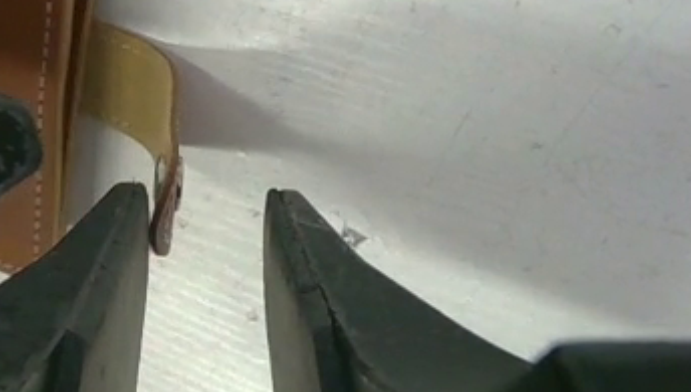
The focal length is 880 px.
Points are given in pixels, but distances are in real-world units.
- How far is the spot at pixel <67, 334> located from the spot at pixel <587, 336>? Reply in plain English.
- The Euclidean distance from the spot at pixel <67, 334> to the spot at pixel <587, 336> measures 0.115 m.
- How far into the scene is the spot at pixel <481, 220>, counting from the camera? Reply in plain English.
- Looking through the camera, the spot at pixel <481, 220> is about 0.168 m away.
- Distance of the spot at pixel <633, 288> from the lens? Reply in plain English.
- Measured from the camera, the spot at pixel <633, 288> is 0.166 m away.
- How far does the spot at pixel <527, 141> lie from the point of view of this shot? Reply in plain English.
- In camera coordinates, the spot at pixel <527, 141> has a depth of 0.160 m.
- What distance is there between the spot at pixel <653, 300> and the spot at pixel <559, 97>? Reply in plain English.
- The segment joining the spot at pixel <653, 300> and the spot at pixel <559, 97> has a length of 0.041 m.
